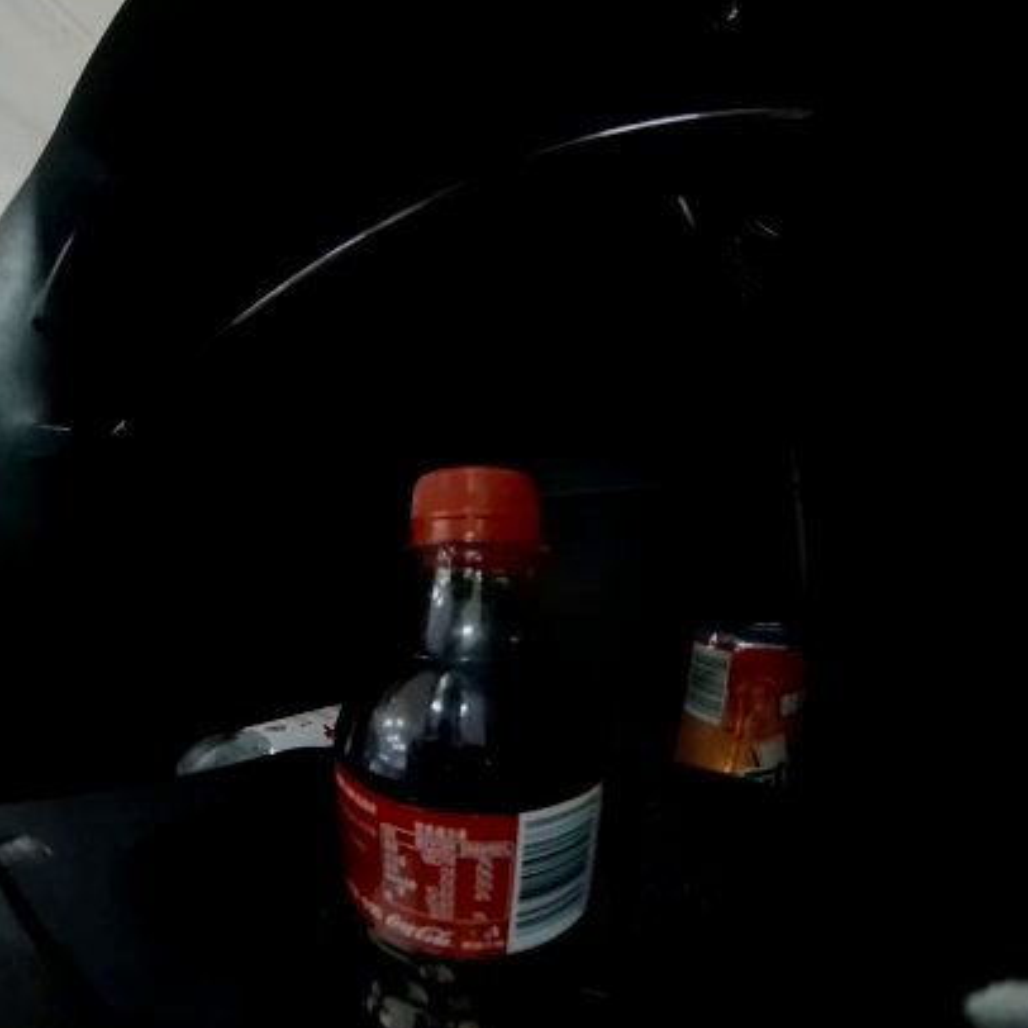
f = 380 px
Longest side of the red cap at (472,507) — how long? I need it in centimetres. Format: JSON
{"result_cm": 2.6}

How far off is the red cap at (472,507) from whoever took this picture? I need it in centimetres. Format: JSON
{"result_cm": 7.4}

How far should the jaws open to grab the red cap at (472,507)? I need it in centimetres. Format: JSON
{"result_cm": 1.5}

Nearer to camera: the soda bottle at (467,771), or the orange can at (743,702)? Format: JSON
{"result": "soda bottle"}

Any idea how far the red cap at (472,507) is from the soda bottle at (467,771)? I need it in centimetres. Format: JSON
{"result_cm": 4.8}

